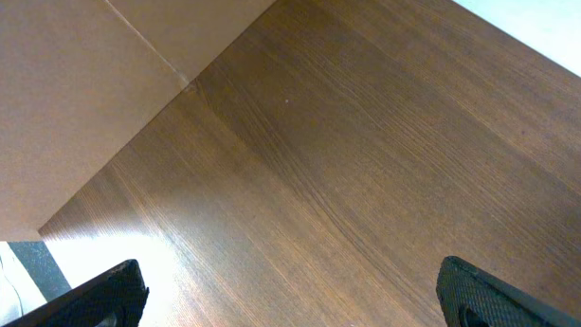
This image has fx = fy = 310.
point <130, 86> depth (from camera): 492 mm
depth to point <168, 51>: 497 mm
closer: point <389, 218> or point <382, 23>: Point <389, 218>
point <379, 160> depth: 476 mm
